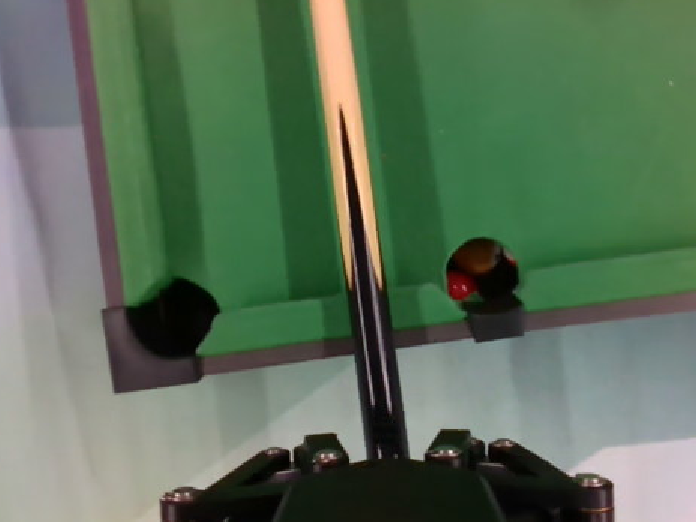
Input: Is the spot at (545,278) nearer to the camera than the spot at (413,398), or the other way round?
Output: spot at (545,278)
Input: Taking depth into account, what's the distance between the spot at (623,282) and the spot at (38,191) (inches)? Digits only.
Output: 12.3
Input: What's the distance from my viewpoint to the spot at (623,282) (inches)? Digits only.
Output: 11.9
Input: Which is closer to the camera if you compare the spot at (677,291) and the spot at (38,191)?
Output: spot at (677,291)
Input: the camera and the spot at (51,68) more than 26 inches apart?
Output: nope
Input: Measure the straight-line distance from the spot at (51,68) to the spot at (432,266). Measure in inches. Digits only.
Output: 9.5
Input: How far apart are the spot at (413,398) and the spot at (545,278) in real space, point to point (inches)? Digits only.
Output: 4.5
